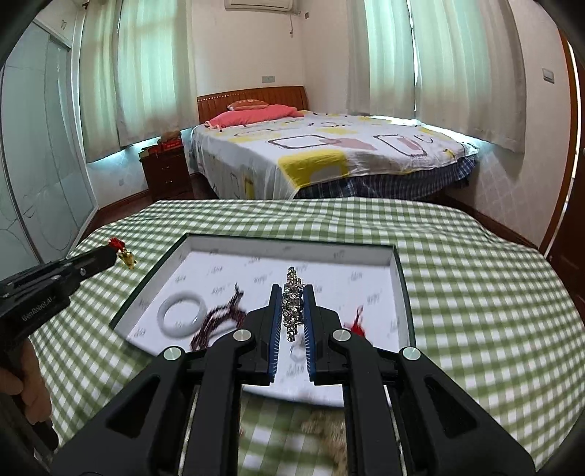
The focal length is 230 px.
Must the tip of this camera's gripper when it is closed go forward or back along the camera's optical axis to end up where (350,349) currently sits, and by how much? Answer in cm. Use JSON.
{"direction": "back", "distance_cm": 6.1}

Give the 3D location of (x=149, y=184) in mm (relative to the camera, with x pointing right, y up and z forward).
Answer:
(-1403, 507, 1847)

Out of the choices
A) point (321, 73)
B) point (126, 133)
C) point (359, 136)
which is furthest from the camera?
point (321, 73)

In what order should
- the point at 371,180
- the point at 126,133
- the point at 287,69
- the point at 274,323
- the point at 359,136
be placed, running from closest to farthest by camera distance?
the point at 274,323 → the point at 371,180 → the point at 359,136 → the point at 126,133 → the point at 287,69

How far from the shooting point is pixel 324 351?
72 mm

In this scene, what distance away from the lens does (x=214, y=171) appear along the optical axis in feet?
4.247

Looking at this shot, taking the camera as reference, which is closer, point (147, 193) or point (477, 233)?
point (477, 233)

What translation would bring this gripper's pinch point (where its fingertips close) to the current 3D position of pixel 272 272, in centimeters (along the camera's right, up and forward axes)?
(-2.9, -1.4, 18.4)

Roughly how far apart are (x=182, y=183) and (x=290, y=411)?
226.4 cm

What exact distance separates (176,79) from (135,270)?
93.50 inches

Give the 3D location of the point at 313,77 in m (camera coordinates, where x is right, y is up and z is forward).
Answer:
(0.262, 1.958, 2.272)

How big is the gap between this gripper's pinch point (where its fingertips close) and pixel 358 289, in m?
0.168

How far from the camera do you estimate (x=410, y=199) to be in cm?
90.5

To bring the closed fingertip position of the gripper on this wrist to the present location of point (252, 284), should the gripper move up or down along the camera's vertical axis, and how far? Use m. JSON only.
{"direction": "down", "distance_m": 0.028}

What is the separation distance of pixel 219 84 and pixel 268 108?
72.9 centimetres

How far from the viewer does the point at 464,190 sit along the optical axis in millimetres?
1284

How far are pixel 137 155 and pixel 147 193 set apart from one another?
0.465m

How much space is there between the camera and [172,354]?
6.2cm

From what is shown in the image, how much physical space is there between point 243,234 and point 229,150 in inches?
25.99

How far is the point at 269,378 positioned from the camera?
6.4 centimetres

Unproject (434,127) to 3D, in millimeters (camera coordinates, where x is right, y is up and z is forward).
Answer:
(1058, 811, 1292)

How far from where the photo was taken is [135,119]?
65.25 inches

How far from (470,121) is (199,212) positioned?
161.3 centimetres

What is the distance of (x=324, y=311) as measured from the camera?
9.5cm

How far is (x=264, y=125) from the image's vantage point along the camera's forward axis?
5.168 ft

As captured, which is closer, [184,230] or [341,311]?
[341,311]

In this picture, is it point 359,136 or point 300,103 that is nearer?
point 359,136
